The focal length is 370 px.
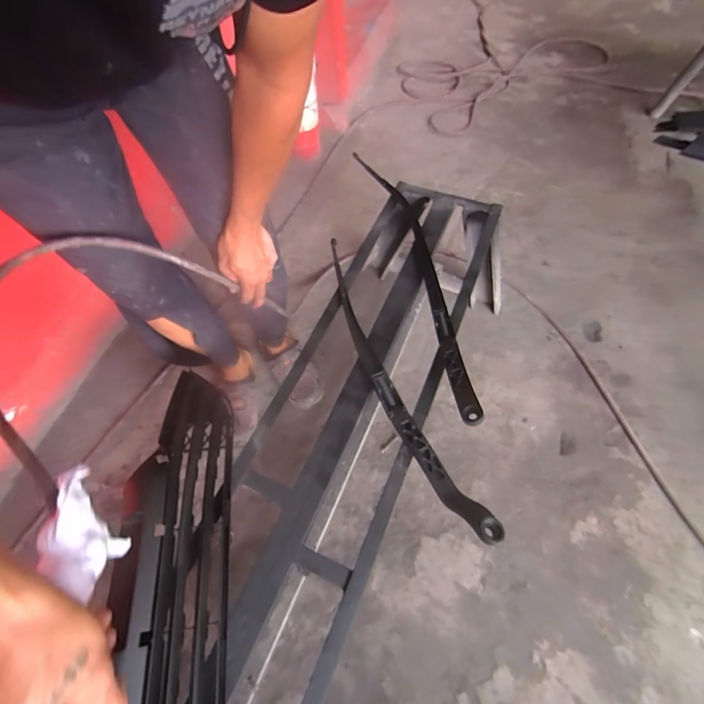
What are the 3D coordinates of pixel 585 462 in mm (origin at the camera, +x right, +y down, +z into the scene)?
(571, 270, 908)

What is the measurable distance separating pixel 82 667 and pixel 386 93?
203.2 cm

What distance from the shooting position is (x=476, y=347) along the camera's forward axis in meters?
1.07

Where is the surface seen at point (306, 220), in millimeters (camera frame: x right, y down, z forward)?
(-163, -468, 1317)

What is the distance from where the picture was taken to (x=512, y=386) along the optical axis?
3.308 feet

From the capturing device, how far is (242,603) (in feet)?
1.69

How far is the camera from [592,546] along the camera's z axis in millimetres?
823

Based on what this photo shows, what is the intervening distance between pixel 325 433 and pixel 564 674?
0.68 m

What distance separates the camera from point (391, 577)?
31.83 inches

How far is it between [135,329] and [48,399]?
0.26 metres

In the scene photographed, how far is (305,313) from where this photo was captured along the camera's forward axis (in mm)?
1147

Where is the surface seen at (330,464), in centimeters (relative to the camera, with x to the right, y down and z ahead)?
(-3.6, 18.5, 61.0)

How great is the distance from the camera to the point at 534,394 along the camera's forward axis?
995mm

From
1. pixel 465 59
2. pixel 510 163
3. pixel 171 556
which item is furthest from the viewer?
pixel 465 59

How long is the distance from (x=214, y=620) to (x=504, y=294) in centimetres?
105.4

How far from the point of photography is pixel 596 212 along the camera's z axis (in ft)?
4.34

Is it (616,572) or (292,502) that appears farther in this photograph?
(616,572)

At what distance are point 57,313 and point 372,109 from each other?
1.43 m

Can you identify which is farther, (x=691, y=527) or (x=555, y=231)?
(x=555, y=231)

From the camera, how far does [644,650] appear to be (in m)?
0.74

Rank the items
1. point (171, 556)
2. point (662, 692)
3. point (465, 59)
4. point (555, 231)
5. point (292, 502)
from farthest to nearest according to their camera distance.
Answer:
point (465, 59) → point (555, 231) → point (662, 692) → point (292, 502) → point (171, 556)

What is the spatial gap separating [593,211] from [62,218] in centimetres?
153.4

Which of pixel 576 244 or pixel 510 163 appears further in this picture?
pixel 510 163
